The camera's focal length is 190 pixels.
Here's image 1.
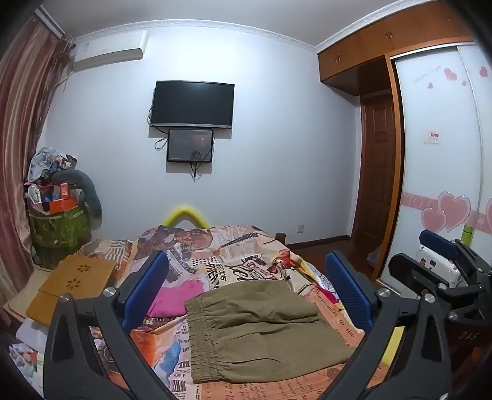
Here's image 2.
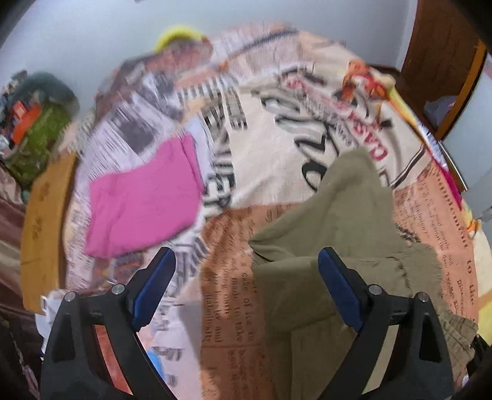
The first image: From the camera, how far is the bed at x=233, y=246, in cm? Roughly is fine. The depth is 92 centimeters.
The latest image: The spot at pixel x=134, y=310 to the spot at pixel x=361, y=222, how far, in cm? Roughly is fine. roughly 21 centimeters
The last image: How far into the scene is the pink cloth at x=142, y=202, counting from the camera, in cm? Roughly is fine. Its depth is about 28 centimeters.
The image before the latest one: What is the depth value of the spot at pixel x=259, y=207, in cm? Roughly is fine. About 192 centimeters from the camera.
